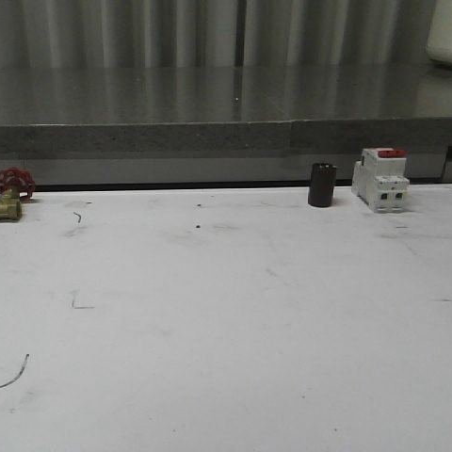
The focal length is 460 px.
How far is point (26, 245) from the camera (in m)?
0.511
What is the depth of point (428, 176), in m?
0.669
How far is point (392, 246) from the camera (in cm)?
49.5
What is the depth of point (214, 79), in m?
1.239
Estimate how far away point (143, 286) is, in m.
0.434
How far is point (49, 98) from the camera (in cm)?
132.0
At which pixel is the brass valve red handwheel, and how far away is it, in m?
(15, 186), 0.603 m
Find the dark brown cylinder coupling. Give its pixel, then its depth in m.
(321, 186), 0.578 m
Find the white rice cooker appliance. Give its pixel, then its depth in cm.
(449, 40), 101.6 cm
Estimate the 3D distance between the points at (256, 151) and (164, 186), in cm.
13.9
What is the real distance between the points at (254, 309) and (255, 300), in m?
0.013
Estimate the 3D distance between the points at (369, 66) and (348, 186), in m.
0.788
